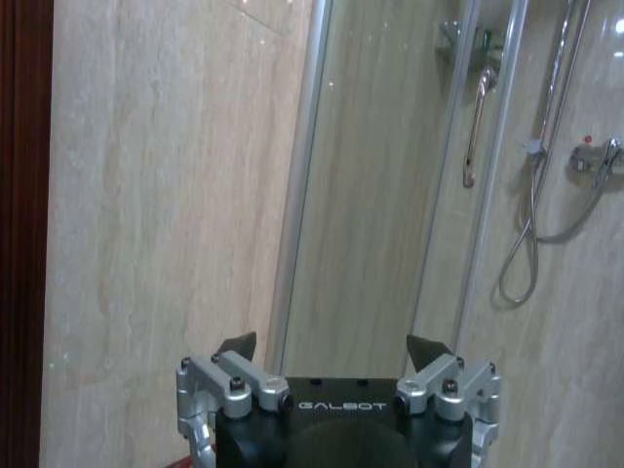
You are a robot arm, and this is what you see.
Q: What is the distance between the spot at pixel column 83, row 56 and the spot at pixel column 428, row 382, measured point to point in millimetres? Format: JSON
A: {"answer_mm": 638}
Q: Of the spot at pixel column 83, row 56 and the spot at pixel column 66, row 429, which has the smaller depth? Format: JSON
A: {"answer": "spot at pixel column 83, row 56"}
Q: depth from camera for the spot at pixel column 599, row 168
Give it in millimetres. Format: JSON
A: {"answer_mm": 1019}
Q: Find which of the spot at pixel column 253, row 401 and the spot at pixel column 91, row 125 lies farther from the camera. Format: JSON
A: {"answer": "spot at pixel column 91, row 125"}
